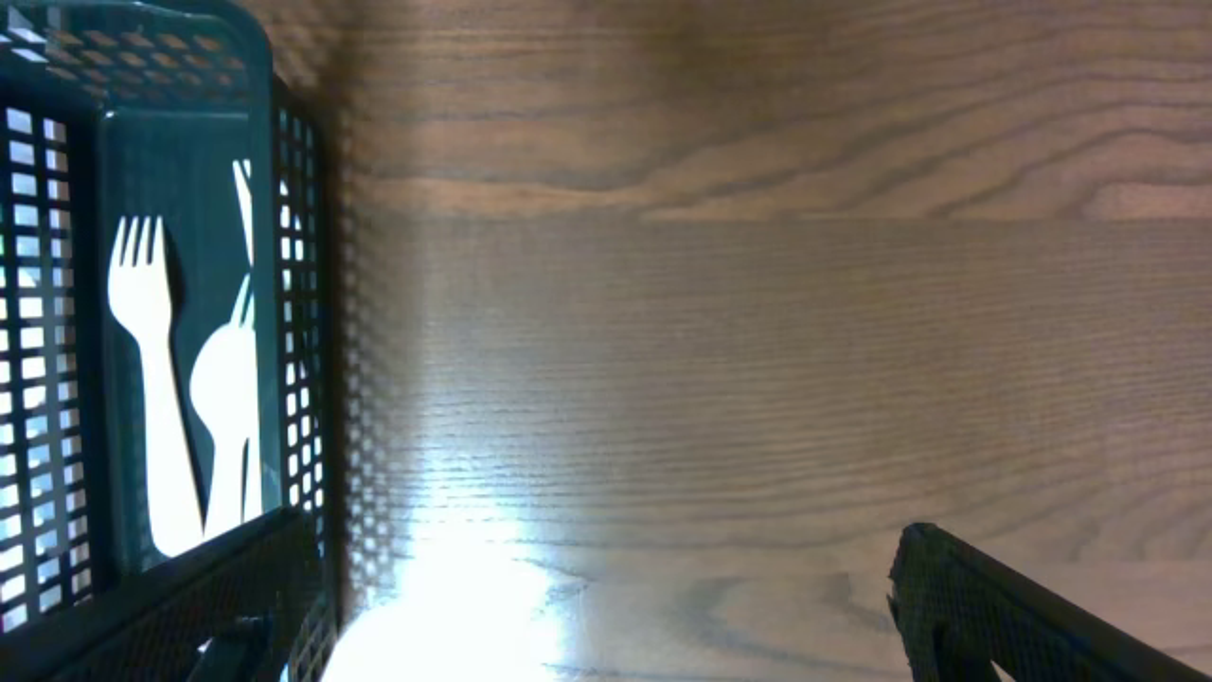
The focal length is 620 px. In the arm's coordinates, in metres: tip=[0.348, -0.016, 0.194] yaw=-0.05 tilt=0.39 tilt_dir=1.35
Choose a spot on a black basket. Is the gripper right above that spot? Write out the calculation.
Black basket: at (144, 97)
Spot straight below the gripper: (573, 391)
Gap right in the image ≈ -0.188 m
Gap up in the image ≈ 0.131 m
Image right, in the arm's axes = (cos(yaw), sin(yaw)) = (cos(-0.05), sin(-0.05)) = (0.999, -0.050)
Image up, in the arm's axes = (-sin(yaw), cos(yaw)) = (0.050, 0.999)
Move = gap right * image right + gap up * image up = -0.188 * (0.999, -0.050) + 0.131 * (0.050, 0.999) = (-0.181, 0.140) m
New position = tip + move = (0.348, -0.016) + (-0.181, 0.140) = (0.167, 0.124) m
Distance to move = sqrt((-0.181)^2 + 0.140^2) = 0.229 m
Lined up (within 0.02 m)? 0.229 >= 0.02, so no
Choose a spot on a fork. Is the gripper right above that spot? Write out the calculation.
Fork: at (141, 296)
Spot straight below the gripper: (573, 391)
Gap right in the image ≈ -0.197 m
Gap up in the image ≈ 0.045 m
Image right, in the arm's axes = (cos(yaw), sin(yaw)) = (cos(-0.05), sin(-0.05)) = (0.999, -0.050)
Image up, in the arm's axes = (-sin(yaw), cos(yaw)) = (0.050, 0.999)
Move = gap right * image right + gap up * image up = -0.197 * (0.999, -0.050) + 0.045 * (0.050, 0.999) = (-0.195, 0.055) m
New position = tip + move = (0.348, -0.016) + (-0.195, 0.055) = (0.153, 0.039) m
Distance to move = sqrt((-0.195)^2 + 0.055^2) = 0.203 m
Lined up (within 0.02 m)? 0.203 >= 0.02, so no
